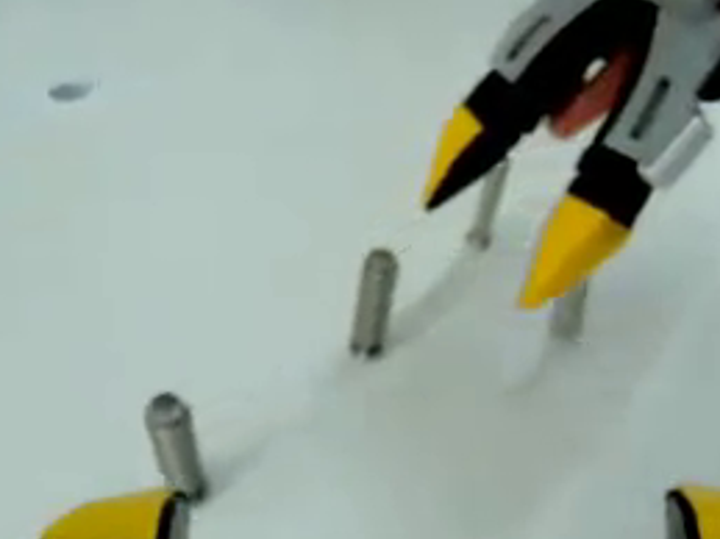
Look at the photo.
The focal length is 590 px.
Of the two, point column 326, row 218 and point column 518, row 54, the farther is point column 326, row 218.
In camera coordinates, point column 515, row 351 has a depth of 28.9 cm.
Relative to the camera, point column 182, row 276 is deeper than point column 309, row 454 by 6.8 cm.
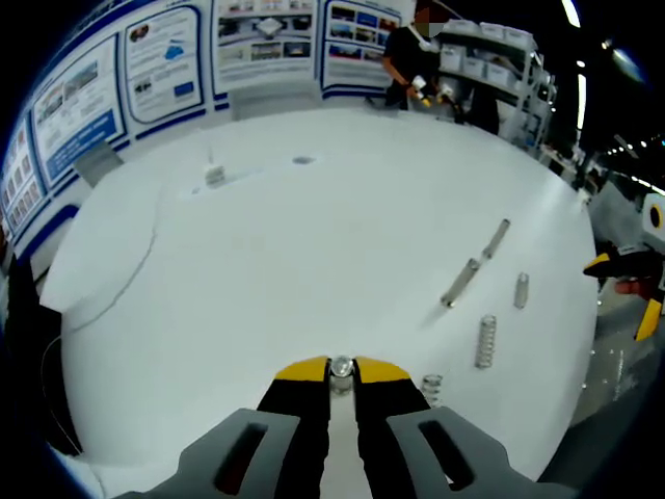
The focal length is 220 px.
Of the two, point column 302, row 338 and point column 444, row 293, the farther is point column 444, row 293.
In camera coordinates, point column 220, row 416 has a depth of 11.6 cm.
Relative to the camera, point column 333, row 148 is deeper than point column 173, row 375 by 33.4 cm.
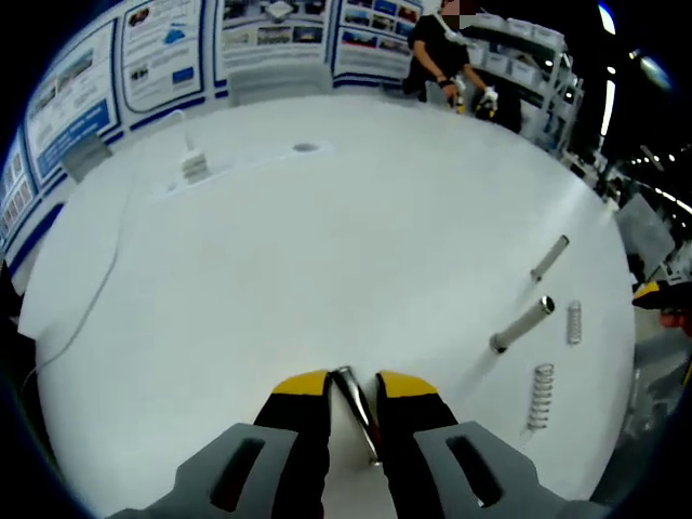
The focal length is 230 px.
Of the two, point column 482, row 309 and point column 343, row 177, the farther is point column 343, row 177.
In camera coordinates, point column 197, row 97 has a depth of 112.5 cm.
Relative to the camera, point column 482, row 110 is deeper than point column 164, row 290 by 83.3 cm.
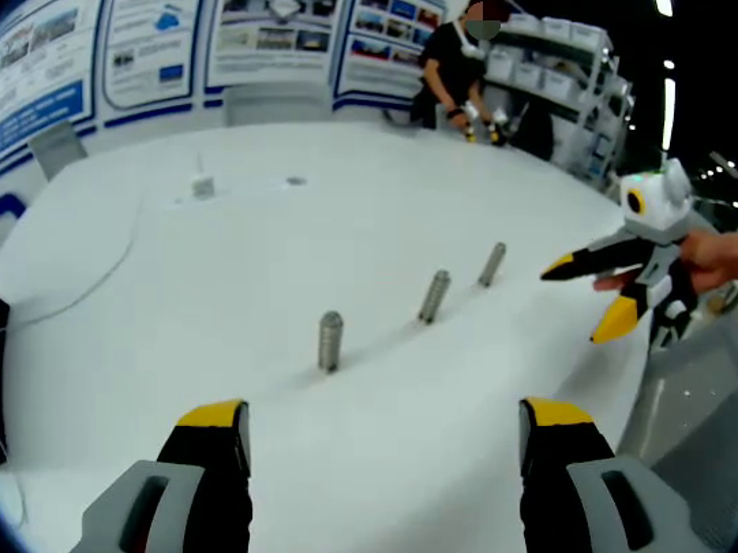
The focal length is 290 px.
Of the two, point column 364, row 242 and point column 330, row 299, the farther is point column 364, row 242.
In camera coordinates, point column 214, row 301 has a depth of 25.2 cm.
